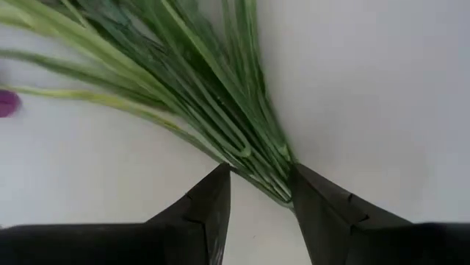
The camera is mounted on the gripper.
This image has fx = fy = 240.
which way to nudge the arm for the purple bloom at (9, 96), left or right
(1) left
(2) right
(1) left
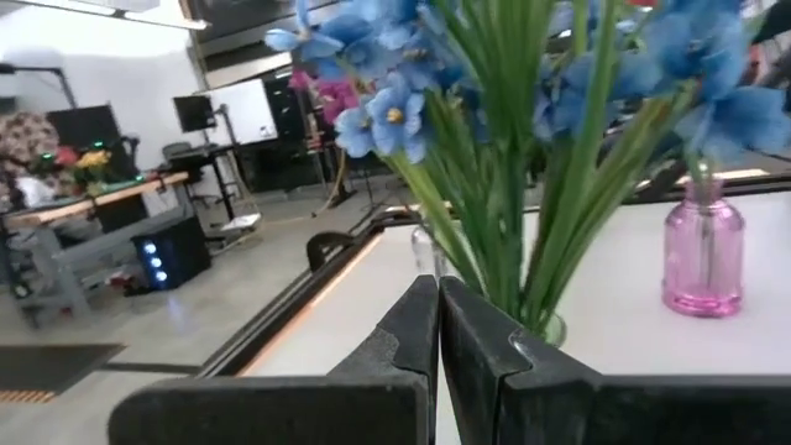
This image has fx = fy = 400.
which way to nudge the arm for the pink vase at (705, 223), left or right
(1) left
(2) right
(2) right
